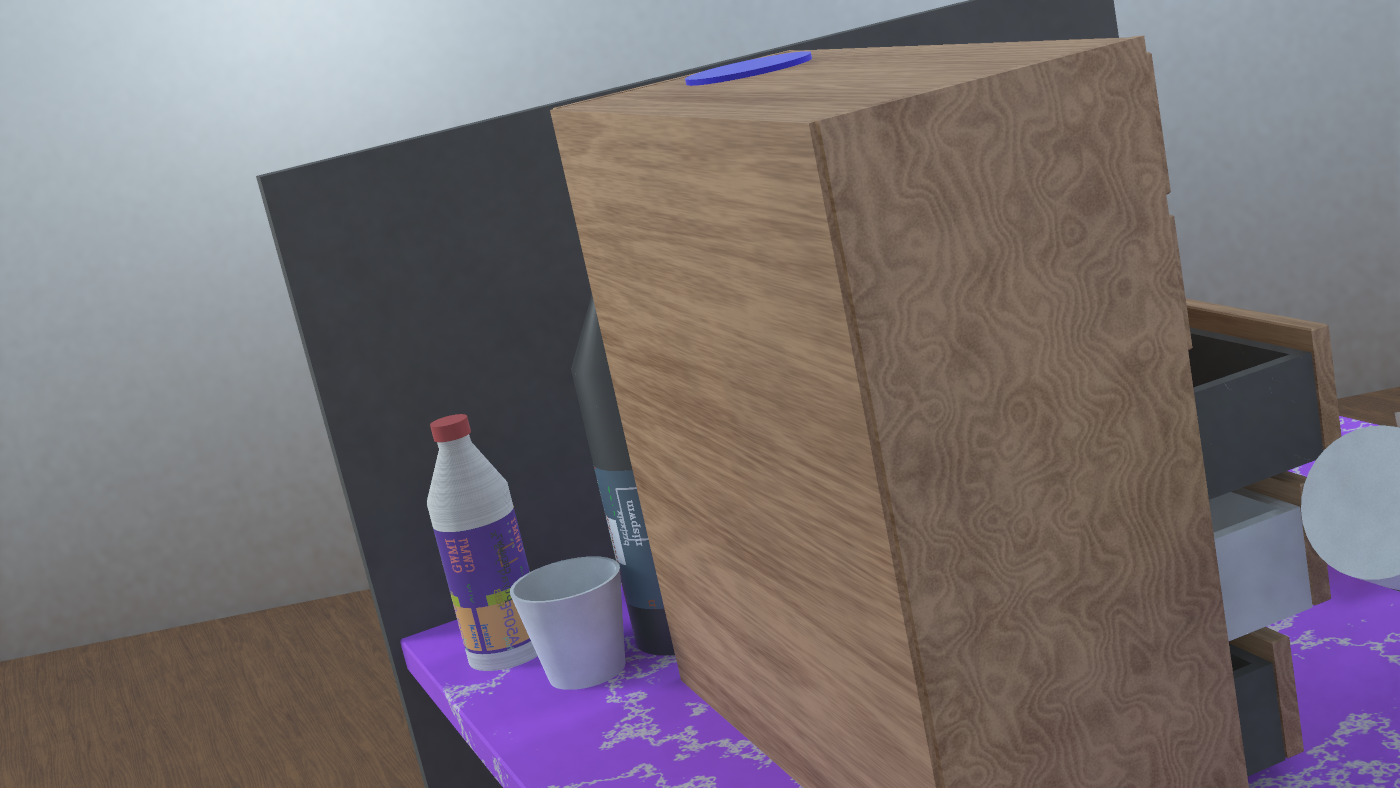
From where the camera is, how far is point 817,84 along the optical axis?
973 mm

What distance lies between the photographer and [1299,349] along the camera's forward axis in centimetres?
96.3

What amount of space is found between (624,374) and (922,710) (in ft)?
1.314

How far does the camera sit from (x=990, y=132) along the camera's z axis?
84.0 centimetres

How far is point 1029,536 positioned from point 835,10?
3.243 meters

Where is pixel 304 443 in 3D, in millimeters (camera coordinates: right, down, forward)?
(-979, 123, 4259)

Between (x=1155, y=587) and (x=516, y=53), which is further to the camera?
(x=516, y=53)

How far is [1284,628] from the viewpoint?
117.4 centimetres

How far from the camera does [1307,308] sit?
4161 millimetres

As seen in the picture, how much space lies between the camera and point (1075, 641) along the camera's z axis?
90.9 cm

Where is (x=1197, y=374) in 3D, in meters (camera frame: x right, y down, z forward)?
(0.302, -0.012, 1.044)

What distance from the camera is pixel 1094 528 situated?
902 millimetres

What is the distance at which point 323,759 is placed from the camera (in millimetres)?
3423

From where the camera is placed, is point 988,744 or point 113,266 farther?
point 113,266

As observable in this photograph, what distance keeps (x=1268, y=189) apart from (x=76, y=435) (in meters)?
2.956

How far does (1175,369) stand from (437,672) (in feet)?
2.395

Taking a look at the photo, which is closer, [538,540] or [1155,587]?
[1155,587]
